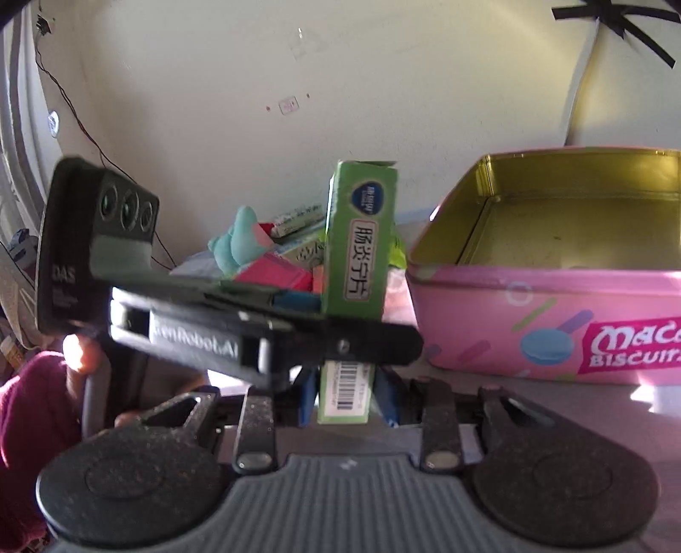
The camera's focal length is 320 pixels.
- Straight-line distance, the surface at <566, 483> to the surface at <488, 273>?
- 4.3 inches.
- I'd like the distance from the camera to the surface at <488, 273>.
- 5.4 inches.
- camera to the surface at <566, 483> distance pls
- 1.6 inches.
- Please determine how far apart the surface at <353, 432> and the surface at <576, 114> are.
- 16.9 inches.
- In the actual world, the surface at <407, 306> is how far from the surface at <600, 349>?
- 6.2 inches.
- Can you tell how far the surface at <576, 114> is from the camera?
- 10.8 inches.
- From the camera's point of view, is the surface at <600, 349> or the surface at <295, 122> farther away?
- The surface at <295, 122>.
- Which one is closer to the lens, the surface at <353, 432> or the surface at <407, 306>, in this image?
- The surface at <353, 432>.
